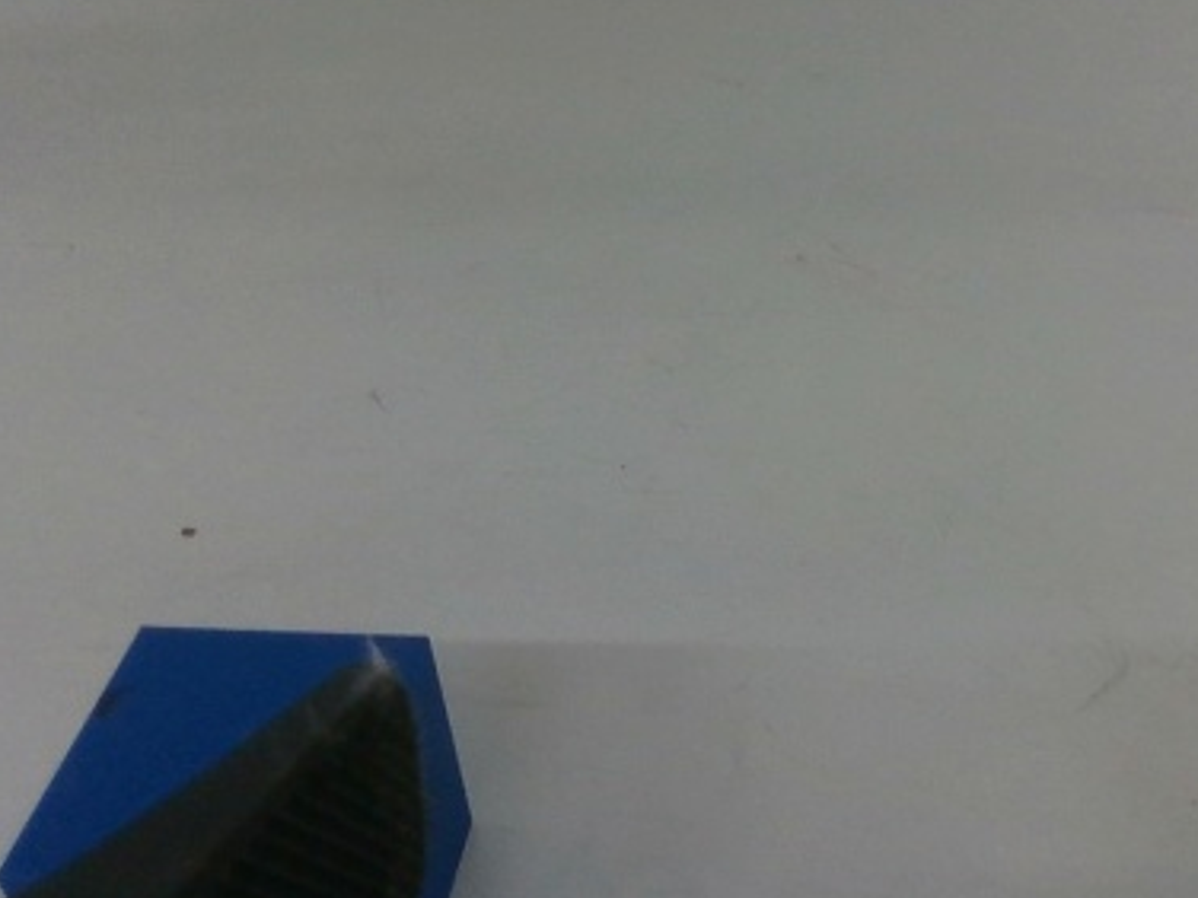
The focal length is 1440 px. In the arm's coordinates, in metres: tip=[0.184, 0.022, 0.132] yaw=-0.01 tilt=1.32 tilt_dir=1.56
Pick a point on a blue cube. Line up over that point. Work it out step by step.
Blue cube: at (183, 708)
Where the gripper would land: below the picture
Gap right in the picture ≈ -0.107 m
Gap up in the picture ≈ 0.088 m
Picture right, in the arm's axes = (cos(yaw), sin(yaw)) = (cos(-0.01), sin(-0.01)) = (1.000, -0.010)
Picture up, in the arm's axes = (-sin(yaw), cos(yaw)) = (0.010, 1.000)
Move = gap right · picture right + gap up · picture up = -0.107 · (1.000, -0.010) + 0.088 · (0.010, 1.000) = (-0.106, 0.089) m
New position = tip + move = (0.184, 0.022) + (-0.106, 0.089) = (0.078, 0.111) m
Length of the move = √((-0.106)² + 0.089²) = 0.138 m
Already lined up (within 0.02 m)? 0.138 ≥ 0.02, so no
